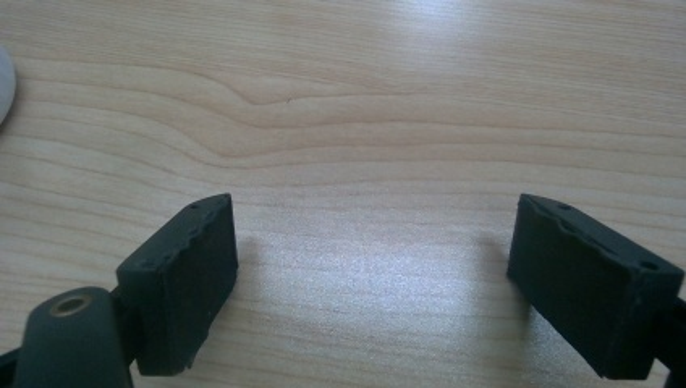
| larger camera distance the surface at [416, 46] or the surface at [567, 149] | The surface at [416, 46]. |
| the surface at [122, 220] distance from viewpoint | 11.1 centimeters. |
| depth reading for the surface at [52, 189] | 11.6 centimeters. |
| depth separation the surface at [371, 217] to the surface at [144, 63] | 3.1 centimeters. |
